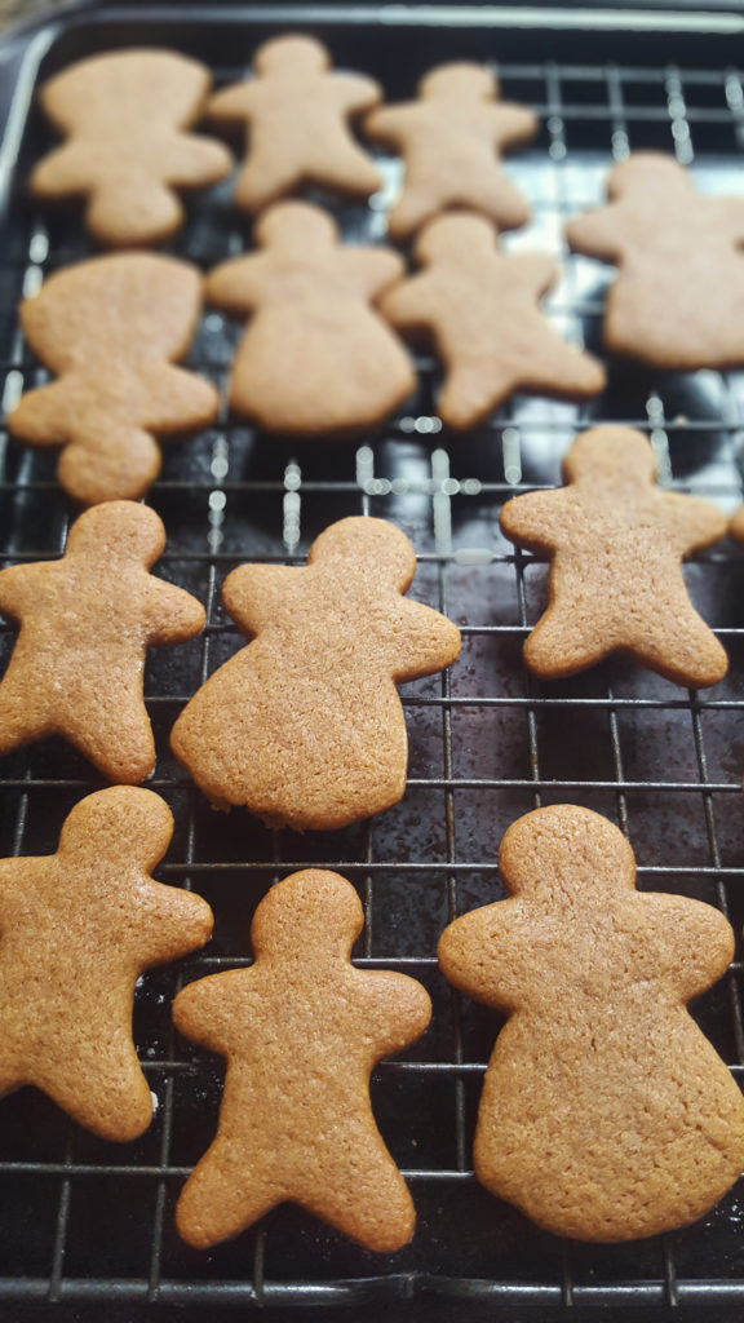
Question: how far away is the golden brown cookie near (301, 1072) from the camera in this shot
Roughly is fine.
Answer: Maybe 36 centimeters.

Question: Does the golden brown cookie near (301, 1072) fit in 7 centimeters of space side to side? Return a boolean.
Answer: true

